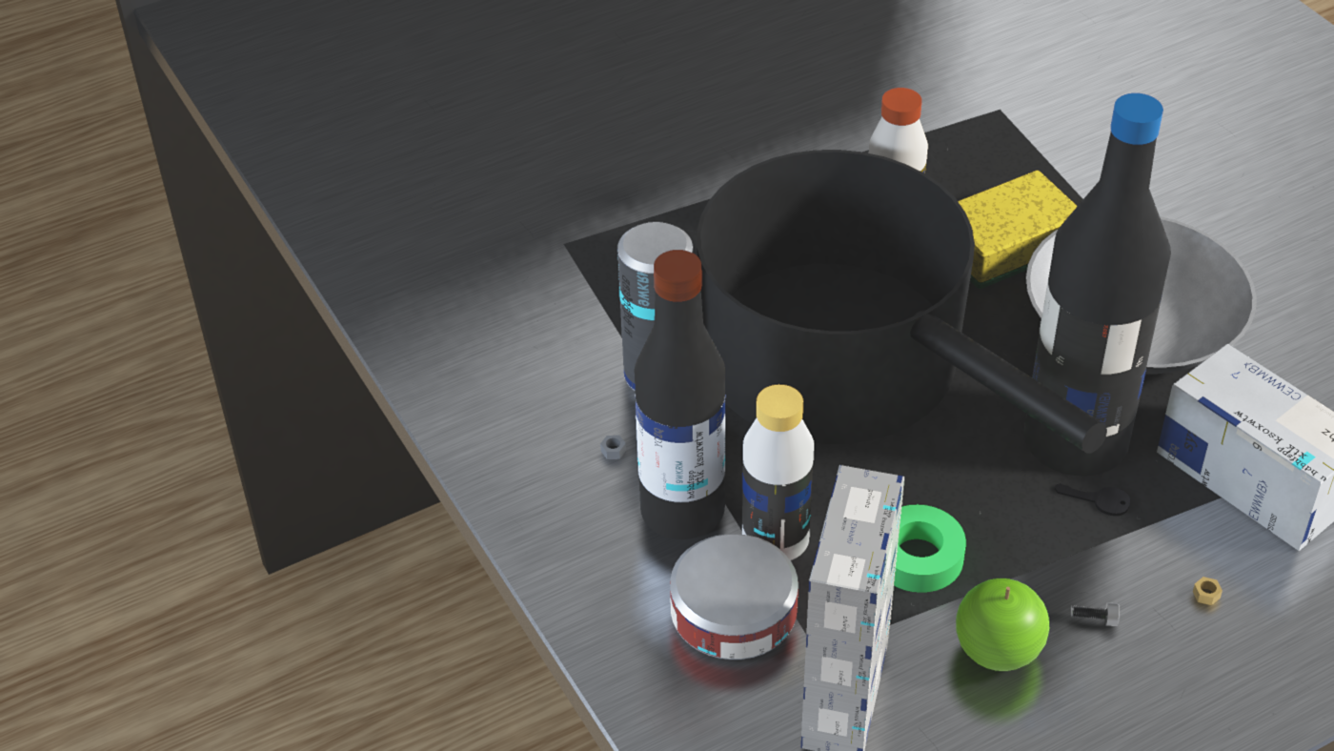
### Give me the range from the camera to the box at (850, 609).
1.15 m

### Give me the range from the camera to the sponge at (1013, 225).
1.55 m

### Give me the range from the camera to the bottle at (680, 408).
1.29 m

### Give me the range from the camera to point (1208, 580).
1.34 m

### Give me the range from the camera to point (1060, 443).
1.40 m

